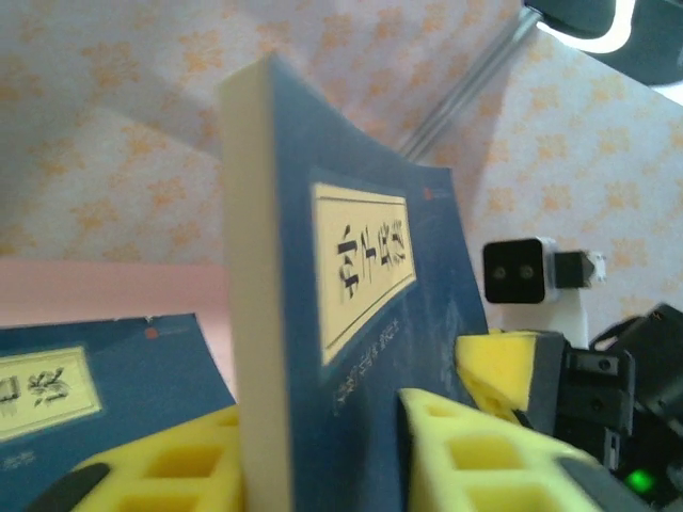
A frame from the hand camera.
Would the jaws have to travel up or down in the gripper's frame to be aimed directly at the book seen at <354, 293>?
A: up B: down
A: up
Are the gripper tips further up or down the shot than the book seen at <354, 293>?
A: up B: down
B: down
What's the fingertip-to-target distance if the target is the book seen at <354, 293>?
27 mm
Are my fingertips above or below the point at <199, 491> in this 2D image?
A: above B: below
A: above
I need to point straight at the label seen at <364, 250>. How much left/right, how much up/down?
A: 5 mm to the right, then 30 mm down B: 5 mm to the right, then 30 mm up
B: 5 mm to the right, then 30 mm up
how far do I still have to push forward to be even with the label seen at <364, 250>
21 mm
